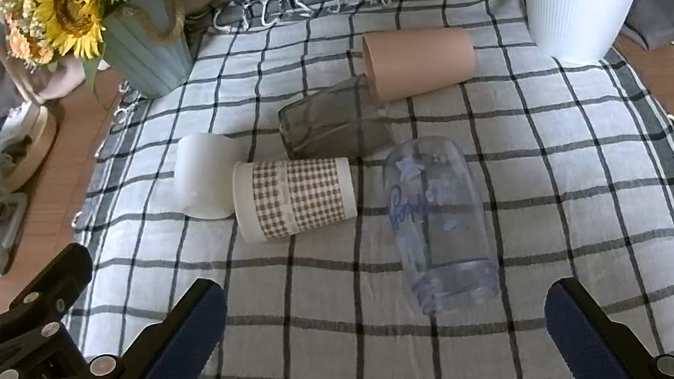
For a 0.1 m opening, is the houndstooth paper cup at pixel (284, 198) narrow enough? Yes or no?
yes

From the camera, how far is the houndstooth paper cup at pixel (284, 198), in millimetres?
about 293 mm

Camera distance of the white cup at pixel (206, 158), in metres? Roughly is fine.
about 0.32 m

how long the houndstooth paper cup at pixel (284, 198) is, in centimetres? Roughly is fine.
about 9 cm

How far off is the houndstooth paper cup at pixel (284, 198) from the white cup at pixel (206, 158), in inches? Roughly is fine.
about 4 in

